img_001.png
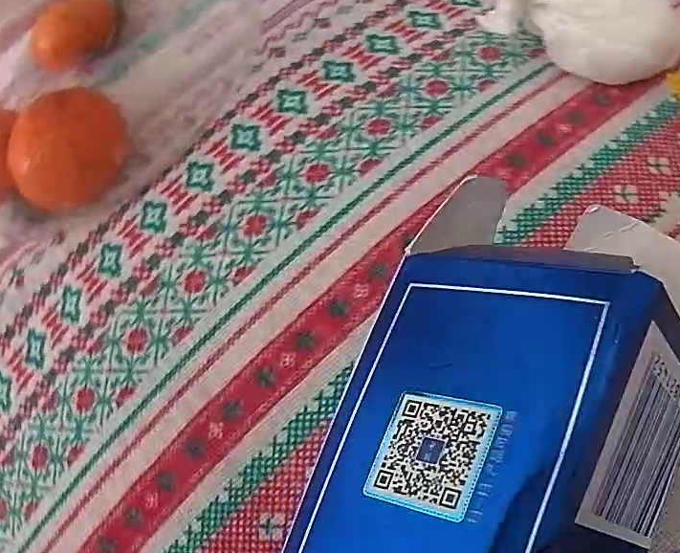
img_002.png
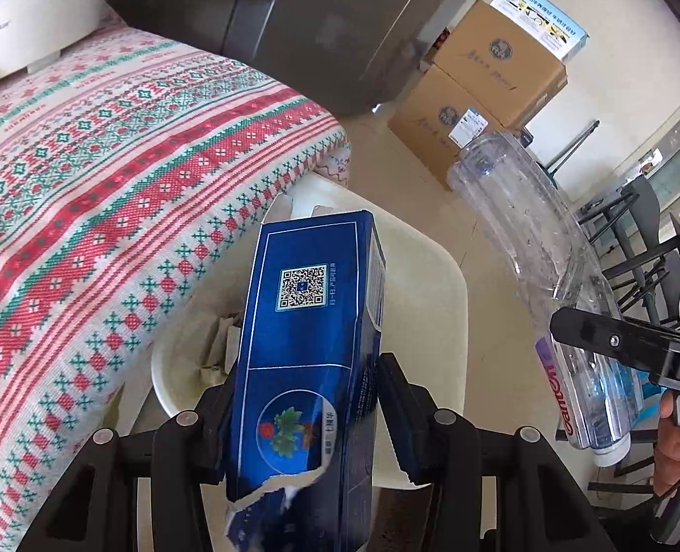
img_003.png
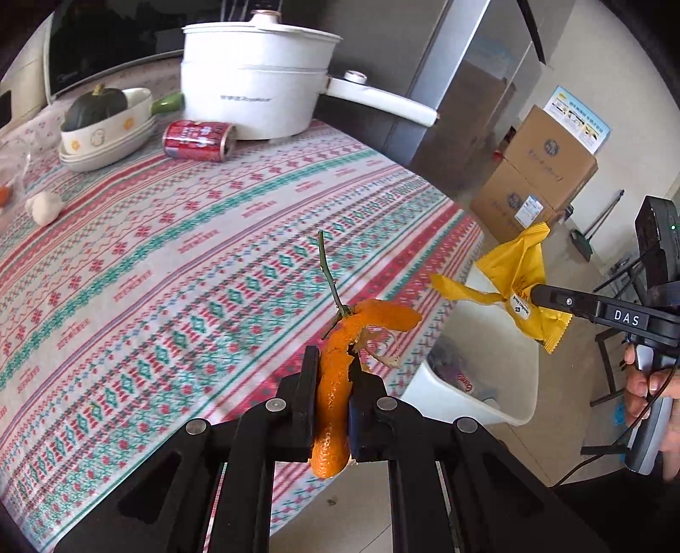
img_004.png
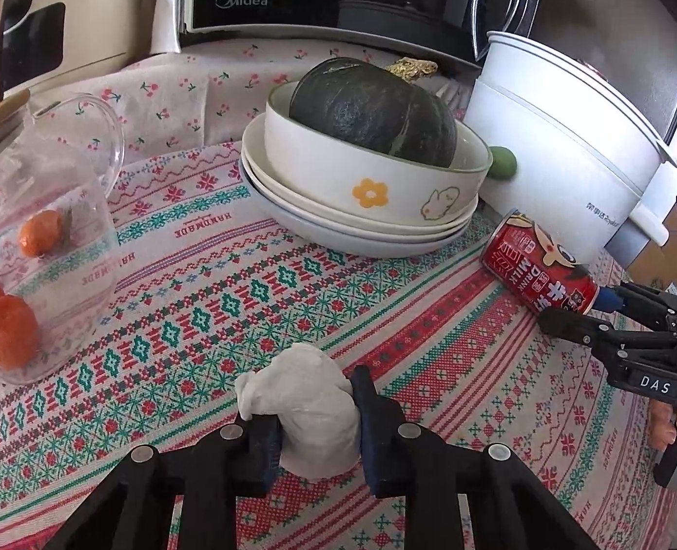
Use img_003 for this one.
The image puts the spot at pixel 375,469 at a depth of forty-one centimetres.
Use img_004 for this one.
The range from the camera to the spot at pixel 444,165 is fifteen centimetres.
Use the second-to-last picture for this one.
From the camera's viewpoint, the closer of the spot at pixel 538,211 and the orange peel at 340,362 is the orange peel at 340,362.
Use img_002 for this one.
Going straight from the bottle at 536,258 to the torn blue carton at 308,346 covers thirteen centimetres.
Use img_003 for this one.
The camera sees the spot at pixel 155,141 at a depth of twenty-eight centimetres.
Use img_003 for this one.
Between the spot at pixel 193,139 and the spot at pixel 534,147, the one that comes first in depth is the spot at pixel 193,139.
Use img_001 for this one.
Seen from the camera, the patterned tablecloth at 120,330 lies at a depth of sixteen centimetres.
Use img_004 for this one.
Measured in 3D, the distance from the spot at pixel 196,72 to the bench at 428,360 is twenty-eight centimetres.
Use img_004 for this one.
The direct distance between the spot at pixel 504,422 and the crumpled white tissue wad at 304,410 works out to twelve centimetres.
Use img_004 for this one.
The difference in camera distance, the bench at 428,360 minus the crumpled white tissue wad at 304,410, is seven centimetres.
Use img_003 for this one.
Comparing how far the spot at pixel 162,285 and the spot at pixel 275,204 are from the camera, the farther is the spot at pixel 275,204.
